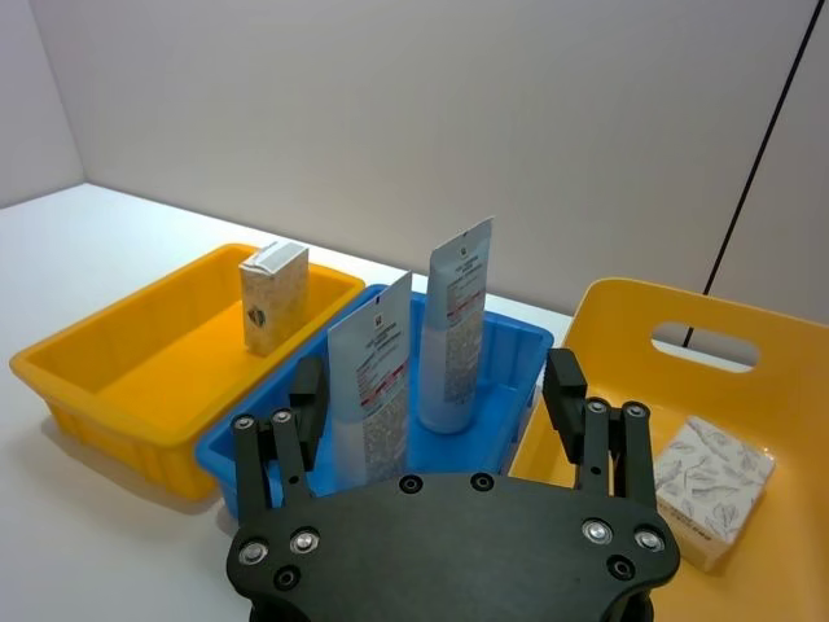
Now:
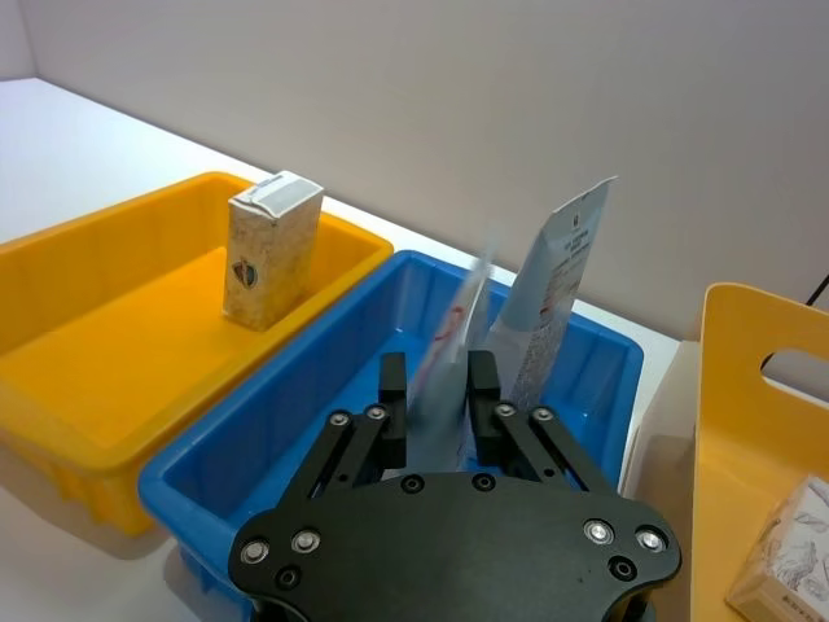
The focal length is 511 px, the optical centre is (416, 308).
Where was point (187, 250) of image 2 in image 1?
[214, 305]
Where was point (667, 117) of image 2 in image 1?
[562, 156]
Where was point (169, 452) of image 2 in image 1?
[212, 432]
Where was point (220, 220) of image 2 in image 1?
[237, 280]
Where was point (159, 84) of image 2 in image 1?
[181, 175]
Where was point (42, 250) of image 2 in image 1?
[115, 317]
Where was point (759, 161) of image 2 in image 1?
[635, 181]
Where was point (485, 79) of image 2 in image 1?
[425, 144]
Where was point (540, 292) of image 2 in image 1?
[443, 302]
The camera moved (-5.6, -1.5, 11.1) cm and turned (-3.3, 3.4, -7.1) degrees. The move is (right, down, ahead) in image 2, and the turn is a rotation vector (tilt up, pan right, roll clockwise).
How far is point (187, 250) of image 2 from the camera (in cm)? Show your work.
Same point in image 1: (214, 305)
Lens distortion: small
Without the rotation = (214, 305) rotated by (3.3, -3.4, 7.1) degrees = (181, 248)
Disparity in x = 181 - 187 = -6 px, too small to triangulate
Depth ~ 38.9 cm
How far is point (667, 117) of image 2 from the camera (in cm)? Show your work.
Same point in image 1: (562, 156)
Lens distortion: small
Without the rotation = (562, 156) rotated by (3.3, -3.4, 7.1) degrees = (551, 144)
Disparity in x = 551 - 667 = -116 px
Pixels from centre = 551 - 416 = 135 px
Depth = (focal length * move right - pixels from centre * move ahead) / disparity = (511 * (-5.6) - 135 * 11.1) / (-116) = (-2861.6 - 1498.5) / (-116) = -4360.1 / (-116) = 37.6 cm
